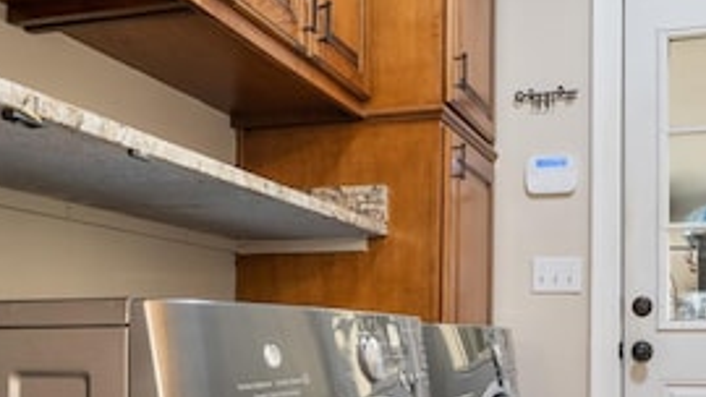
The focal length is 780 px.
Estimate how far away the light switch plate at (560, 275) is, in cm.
248.4
